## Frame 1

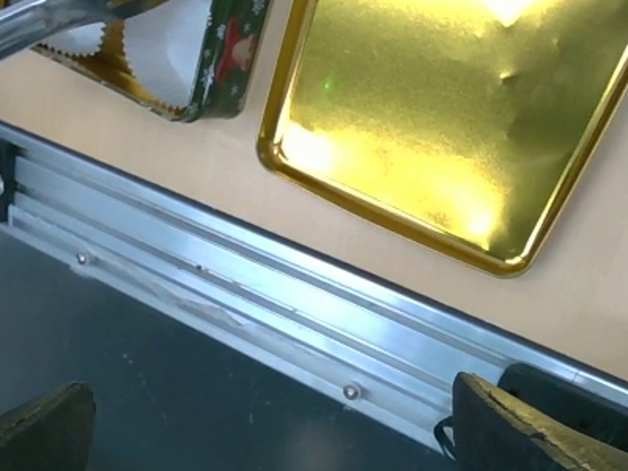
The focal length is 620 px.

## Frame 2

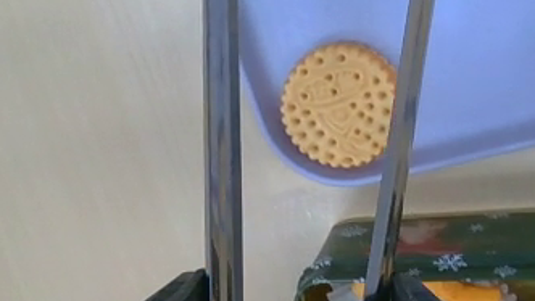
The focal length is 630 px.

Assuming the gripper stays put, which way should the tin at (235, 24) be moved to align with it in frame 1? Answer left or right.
right
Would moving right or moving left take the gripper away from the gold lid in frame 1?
left
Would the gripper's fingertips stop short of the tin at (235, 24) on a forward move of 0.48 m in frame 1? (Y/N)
N.
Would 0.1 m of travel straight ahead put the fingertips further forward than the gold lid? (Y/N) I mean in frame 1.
N.
